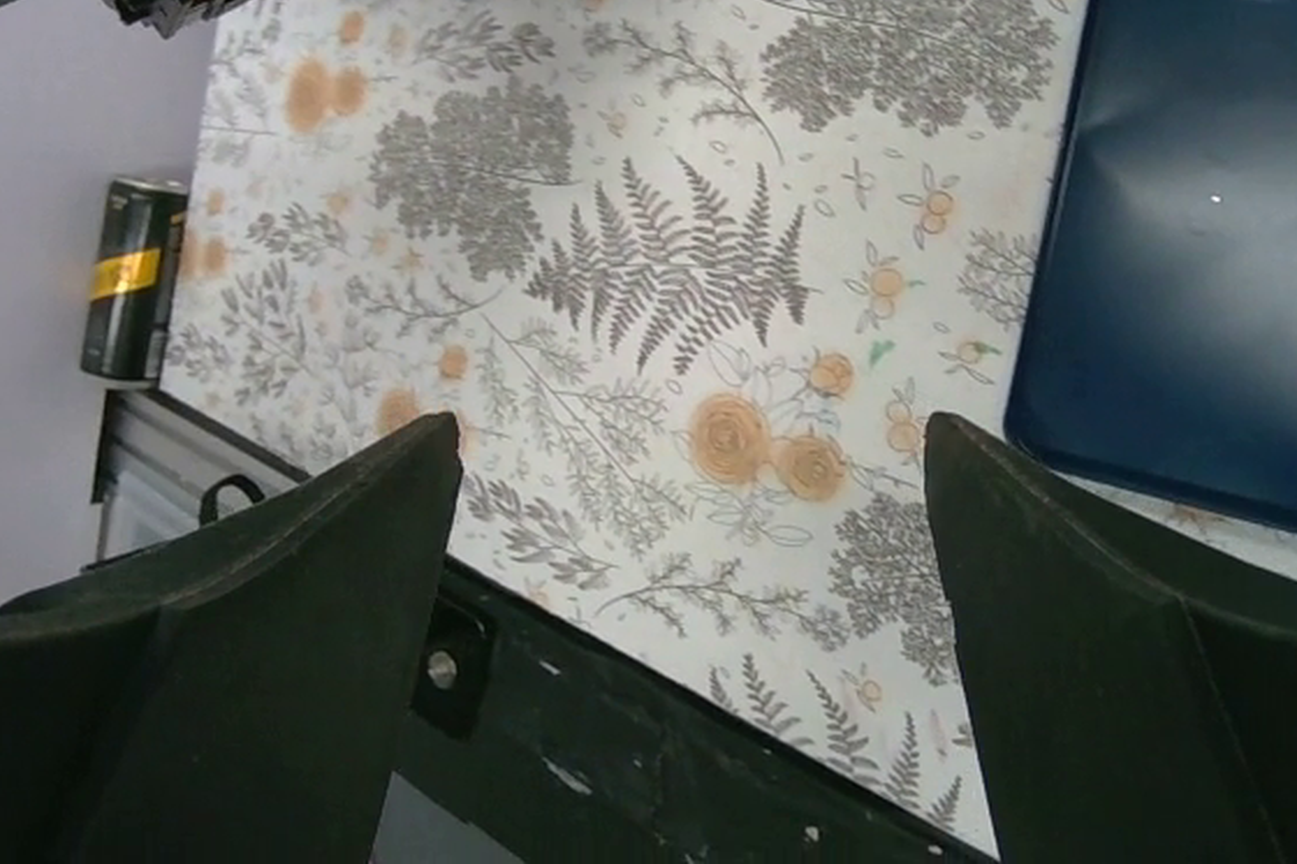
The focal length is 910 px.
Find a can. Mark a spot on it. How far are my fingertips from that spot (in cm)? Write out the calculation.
Where the fingertips would meet: at (689, 435), depth: about 14.9 cm
Can: at (137, 255), depth: about 63.0 cm
Forward = object depth - fingertip depth = 63.0 - 14.9 = 48.1 cm
Right of the fingertips: about -39.0 cm
Down from the fingertips: about -6.3 cm
Total distance = sqrt(forward^2 + right^2 + down^2) = sqrt(48.1^2 + (-39.0)^2 + (-6.3)^2) = 62.2 cm
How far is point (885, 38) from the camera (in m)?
0.362
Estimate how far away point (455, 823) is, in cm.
48.4
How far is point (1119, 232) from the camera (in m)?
0.312
